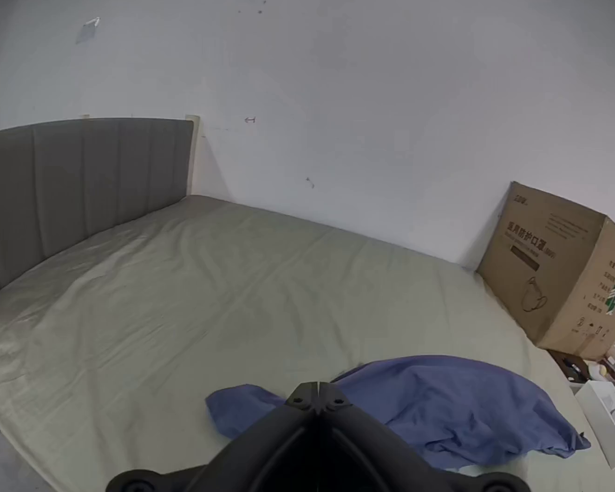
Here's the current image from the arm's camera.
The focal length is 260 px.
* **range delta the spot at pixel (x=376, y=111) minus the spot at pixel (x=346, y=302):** 389 millimetres.
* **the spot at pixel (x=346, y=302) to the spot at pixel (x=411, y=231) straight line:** 701 millimetres.
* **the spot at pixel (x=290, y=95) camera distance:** 1042 millimetres.
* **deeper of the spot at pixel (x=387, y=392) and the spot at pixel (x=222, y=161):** The spot at pixel (x=222, y=161).
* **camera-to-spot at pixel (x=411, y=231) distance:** 1169 millimetres.
